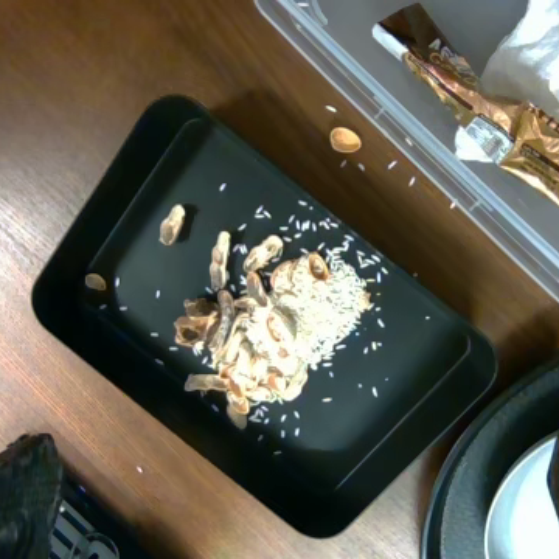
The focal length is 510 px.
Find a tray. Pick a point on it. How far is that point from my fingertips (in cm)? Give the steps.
Where the fingertips would meet: pixel (305, 459), depth ~ 9.5 cm
Tray: pixel (317, 472), depth ~ 38.1 cm
Forward = object depth - fingertip depth = 38.1 - 9.5 = 28.6 cm
Right of the fingertips ~ 0.6 cm
Down from the fingertips ~ 11.2 cm
Straight-line distance = sqrt(forward**2 + right**2 + down**2) = sqrt(28.6**2 + 0.6**2 + 11.2**2) = 30.7 cm
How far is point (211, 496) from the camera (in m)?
0.40
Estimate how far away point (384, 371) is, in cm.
35.8
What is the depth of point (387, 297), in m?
0.35
